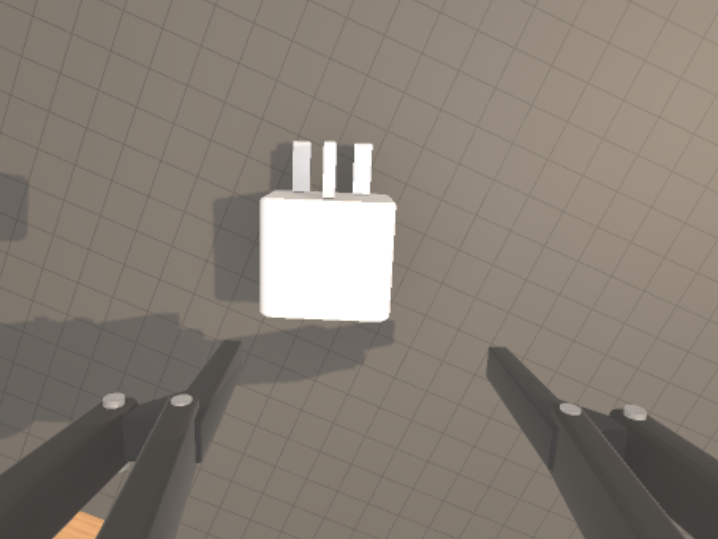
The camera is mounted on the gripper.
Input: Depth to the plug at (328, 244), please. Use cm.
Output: ~15.9 cm
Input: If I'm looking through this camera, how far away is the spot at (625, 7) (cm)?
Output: ~17.5 cm
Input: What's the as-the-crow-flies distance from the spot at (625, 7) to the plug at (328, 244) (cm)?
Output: ~13.4 cm
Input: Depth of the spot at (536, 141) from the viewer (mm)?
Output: ~185 mm
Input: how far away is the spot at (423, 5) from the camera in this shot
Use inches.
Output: ~6.8 in
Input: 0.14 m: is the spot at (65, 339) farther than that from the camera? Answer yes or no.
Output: Yes
